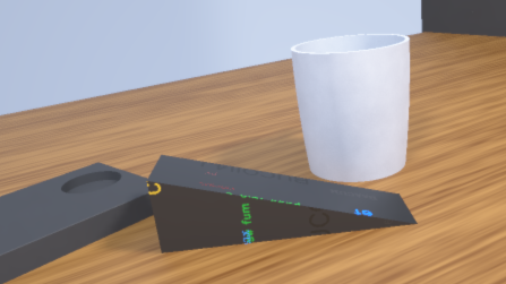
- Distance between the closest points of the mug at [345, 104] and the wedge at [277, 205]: 3 cm
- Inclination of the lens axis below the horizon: 17 deg
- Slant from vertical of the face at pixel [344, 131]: 4 deg
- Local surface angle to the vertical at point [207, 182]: 73 deg
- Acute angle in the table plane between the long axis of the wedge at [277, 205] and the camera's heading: 87 deg
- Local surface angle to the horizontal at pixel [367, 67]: 89 deg
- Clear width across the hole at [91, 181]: 5 cm
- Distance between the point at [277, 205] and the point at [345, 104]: 10 cm
